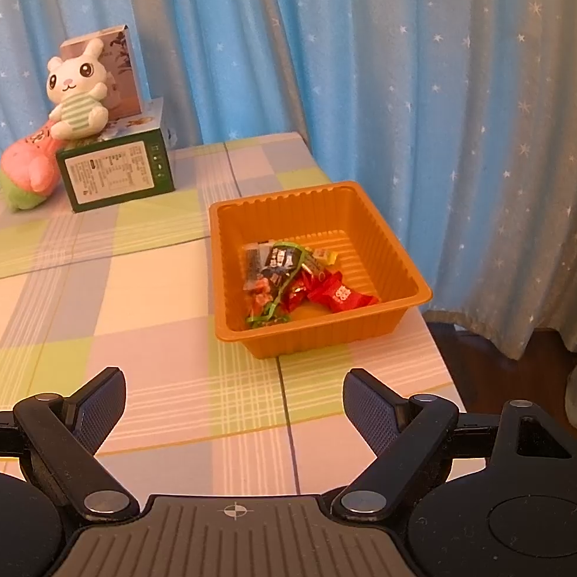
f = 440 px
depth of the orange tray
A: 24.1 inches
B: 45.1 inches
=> A
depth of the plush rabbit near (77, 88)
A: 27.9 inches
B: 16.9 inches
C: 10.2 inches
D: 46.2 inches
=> A
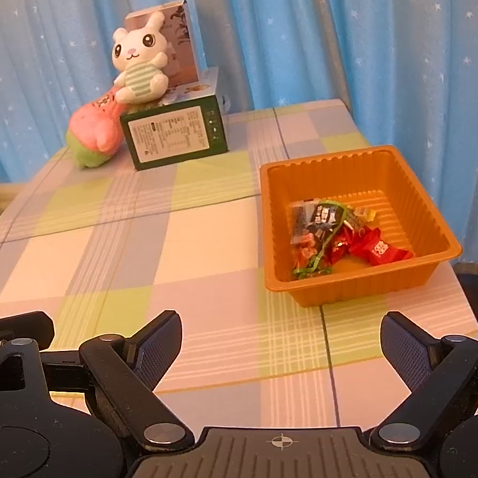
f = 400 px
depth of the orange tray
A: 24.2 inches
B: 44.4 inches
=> A
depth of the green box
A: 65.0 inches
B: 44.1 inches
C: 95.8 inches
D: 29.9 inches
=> D
